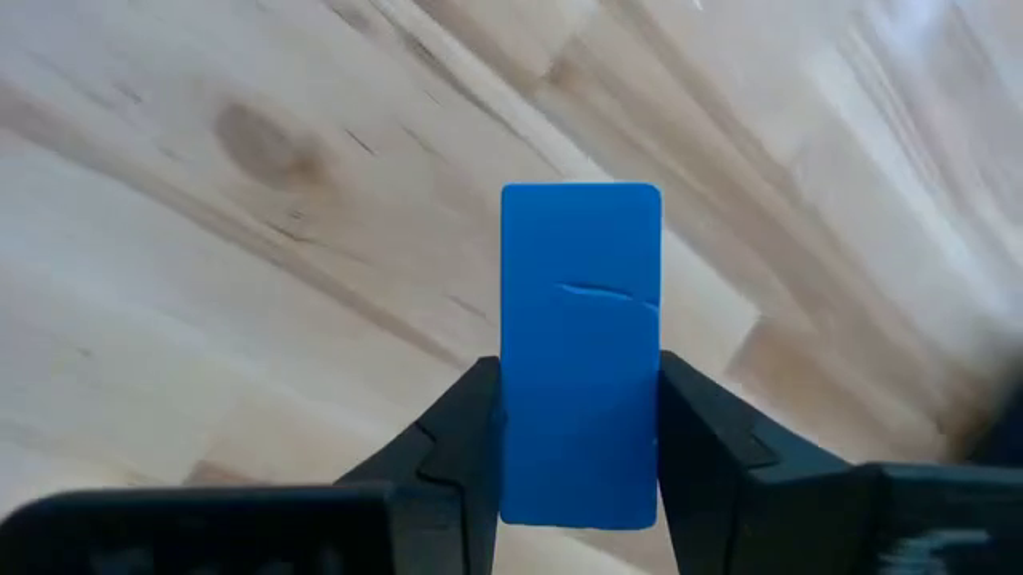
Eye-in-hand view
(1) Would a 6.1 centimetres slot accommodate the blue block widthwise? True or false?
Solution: true
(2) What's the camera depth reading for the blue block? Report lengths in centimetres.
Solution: approximately 9.2 centimetres
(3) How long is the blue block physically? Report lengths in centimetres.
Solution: approximately 6.0 centimetres
